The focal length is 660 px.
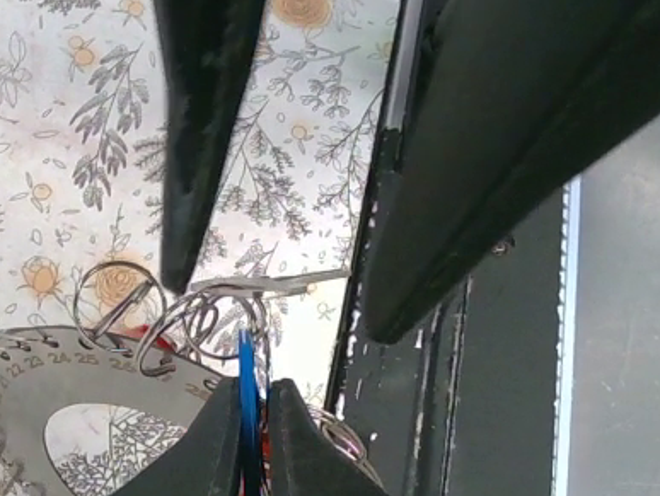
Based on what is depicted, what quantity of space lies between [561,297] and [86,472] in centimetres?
27.7

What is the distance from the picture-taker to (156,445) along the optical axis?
0.30m

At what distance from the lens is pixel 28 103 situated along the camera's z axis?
35.3 centimetres

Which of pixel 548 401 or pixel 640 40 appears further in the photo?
pixel 548 401

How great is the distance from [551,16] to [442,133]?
2.6cm

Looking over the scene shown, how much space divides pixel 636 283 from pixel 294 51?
0.25 metres

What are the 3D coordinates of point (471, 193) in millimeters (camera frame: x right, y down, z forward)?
(18, -7, 90)

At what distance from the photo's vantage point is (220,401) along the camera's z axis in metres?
0.12

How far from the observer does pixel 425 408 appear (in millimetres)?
344

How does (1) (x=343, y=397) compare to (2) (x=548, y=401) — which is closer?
(1) (x=343, y=397)

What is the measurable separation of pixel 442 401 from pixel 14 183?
24.9 cm

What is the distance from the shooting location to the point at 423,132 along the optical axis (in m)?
0.11

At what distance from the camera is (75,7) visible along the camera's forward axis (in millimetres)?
388

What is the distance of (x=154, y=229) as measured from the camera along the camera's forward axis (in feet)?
1.13

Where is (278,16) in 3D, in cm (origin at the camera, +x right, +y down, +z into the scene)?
(-3.3, -14.5, 42.7)

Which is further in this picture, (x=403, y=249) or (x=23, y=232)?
(x=23, y=232)

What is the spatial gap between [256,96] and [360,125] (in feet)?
0.21

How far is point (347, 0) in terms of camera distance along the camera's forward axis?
44.8 centimetres

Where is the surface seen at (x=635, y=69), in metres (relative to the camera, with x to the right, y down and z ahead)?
(0.033, -0.019, 0.076)

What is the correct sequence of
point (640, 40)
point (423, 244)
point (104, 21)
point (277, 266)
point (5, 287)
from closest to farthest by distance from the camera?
point (640, 40)
point (423, 244)
point (5, 287)
point (277, 266)
point (104, 21)

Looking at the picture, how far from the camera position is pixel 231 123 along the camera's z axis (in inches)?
3.35

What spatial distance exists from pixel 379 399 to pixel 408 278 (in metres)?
0.25

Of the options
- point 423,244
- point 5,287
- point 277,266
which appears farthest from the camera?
point 277,266
